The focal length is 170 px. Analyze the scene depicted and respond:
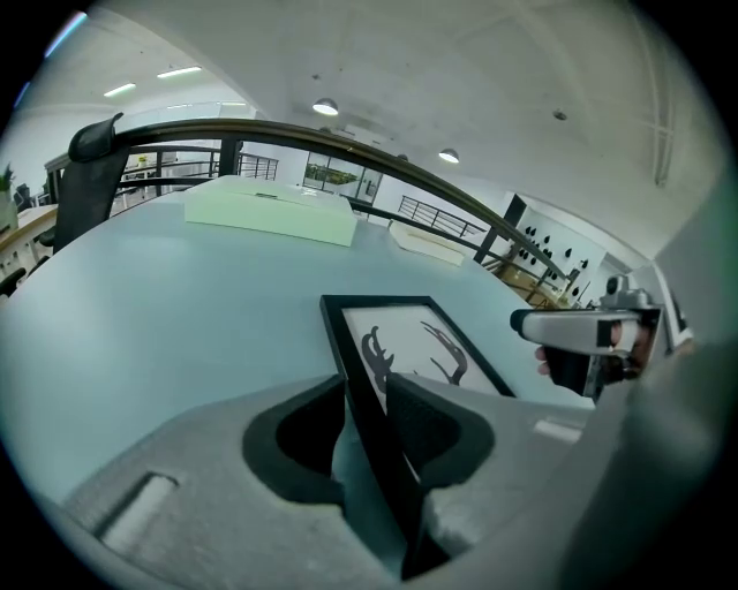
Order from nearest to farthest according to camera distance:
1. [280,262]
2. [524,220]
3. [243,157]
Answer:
[280,262]
[243,157]
[524,220]

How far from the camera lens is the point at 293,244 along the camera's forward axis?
26.1cm

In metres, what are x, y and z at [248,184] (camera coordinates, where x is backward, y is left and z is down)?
(-0.287, 0.249, -0.219)

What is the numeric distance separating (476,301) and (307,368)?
1.079 feet

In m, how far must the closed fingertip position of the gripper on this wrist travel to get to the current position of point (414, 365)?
0.037

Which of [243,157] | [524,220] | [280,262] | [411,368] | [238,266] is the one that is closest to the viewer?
[411,368]

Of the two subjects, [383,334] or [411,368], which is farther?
[383,334]

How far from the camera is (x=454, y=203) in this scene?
2.426ft

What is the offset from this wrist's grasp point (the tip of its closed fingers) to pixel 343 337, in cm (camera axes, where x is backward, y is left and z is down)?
(-2.3, 2.8, -1.6)

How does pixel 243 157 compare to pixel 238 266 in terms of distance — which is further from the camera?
pixel 243 157

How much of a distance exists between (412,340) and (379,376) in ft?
0.178

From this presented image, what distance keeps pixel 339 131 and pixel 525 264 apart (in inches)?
255.19

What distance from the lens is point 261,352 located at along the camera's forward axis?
110mm

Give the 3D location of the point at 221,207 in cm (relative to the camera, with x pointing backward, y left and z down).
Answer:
(-22.6, 24.7, -13.9)

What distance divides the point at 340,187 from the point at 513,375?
6846mm

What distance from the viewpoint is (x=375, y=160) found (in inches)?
21.97

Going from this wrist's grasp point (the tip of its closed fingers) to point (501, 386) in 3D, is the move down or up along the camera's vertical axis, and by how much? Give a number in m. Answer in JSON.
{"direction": "down", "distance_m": 0.042}

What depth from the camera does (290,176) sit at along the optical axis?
4.901m

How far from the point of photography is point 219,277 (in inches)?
5.97

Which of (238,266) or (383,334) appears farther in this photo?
(238,266)

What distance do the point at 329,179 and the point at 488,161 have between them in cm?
494.2

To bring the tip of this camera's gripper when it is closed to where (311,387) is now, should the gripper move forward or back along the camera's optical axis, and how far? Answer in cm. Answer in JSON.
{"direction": "back", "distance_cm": 2.7}

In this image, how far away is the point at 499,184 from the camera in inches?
130.72

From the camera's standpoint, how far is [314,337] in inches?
5.40

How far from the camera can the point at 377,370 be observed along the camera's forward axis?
0.118 m

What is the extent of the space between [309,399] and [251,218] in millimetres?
303

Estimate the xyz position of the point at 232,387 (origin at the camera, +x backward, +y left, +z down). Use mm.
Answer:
(-82, 83, 60)
